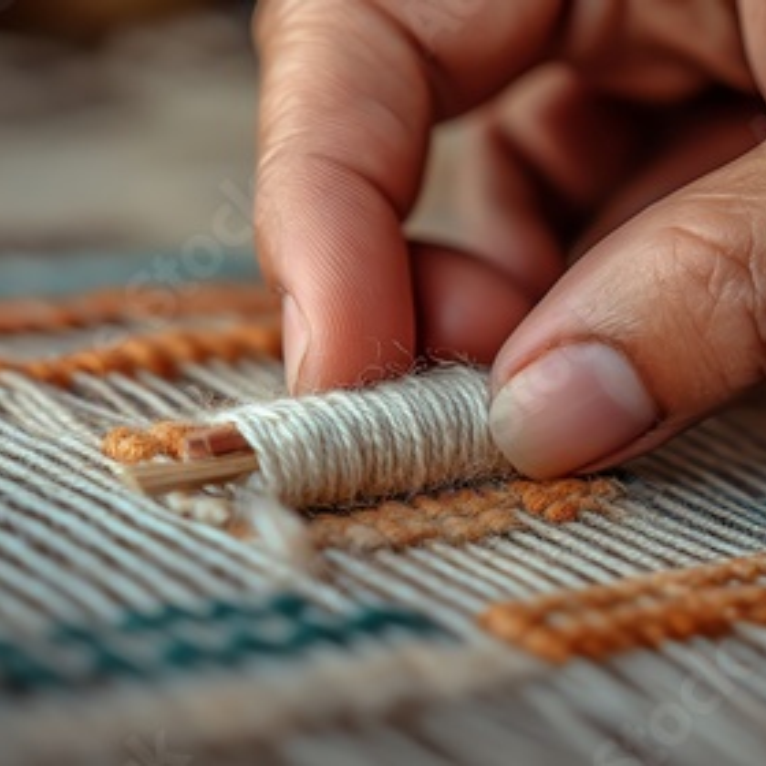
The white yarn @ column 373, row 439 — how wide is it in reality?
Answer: Somewhere near 13 mm.
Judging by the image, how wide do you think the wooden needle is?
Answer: Maybe 6 mm.
